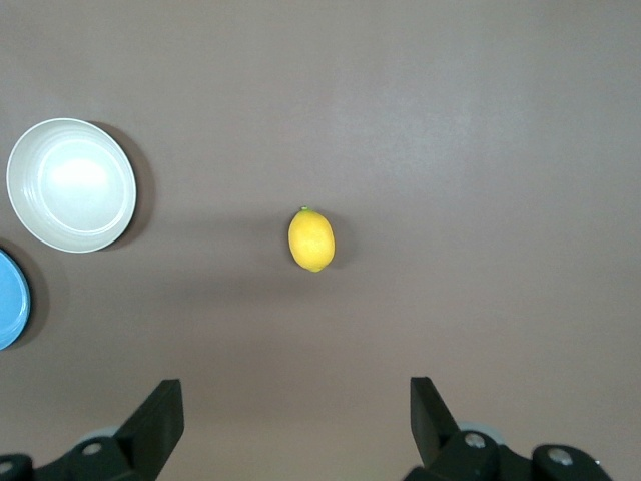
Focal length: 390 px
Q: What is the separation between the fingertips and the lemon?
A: 14.8 inches
